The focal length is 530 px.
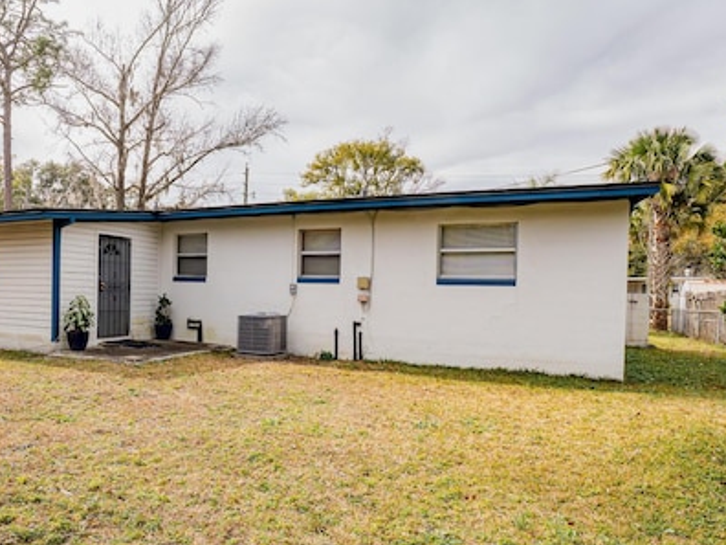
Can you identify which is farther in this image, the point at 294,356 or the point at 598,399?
the point at 294,356

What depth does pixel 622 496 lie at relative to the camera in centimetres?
376

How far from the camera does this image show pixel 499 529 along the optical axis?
3.10 metres

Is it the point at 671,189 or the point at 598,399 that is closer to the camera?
the point at 598,399

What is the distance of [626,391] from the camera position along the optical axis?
7.54m

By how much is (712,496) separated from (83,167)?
861 inches

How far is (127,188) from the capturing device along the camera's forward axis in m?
20.2

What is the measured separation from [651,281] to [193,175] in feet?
55.2

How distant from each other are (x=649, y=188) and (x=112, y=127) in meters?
18.5

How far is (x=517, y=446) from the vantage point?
4.74 m

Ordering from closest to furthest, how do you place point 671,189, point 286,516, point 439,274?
point 286,516, point 439,274, point 671,189

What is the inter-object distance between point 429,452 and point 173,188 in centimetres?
1908

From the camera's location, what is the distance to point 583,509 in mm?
3503

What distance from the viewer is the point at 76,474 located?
11.2 ft

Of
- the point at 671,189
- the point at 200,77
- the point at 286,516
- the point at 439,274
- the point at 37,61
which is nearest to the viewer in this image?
the point at 286,516

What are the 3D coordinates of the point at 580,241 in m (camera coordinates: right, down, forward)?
(3.14, -0.43, 8.64)

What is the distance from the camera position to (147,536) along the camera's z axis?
2.64 m

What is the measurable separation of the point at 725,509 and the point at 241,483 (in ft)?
10.1

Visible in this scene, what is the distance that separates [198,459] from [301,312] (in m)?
6.02

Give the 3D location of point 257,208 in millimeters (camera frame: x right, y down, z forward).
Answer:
(-2006, -1177, 9735)

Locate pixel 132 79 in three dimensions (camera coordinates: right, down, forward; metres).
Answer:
(-8.87, -7.35, 19.62)

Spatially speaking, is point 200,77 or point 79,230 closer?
point 79,230

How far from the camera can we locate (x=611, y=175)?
19354mm
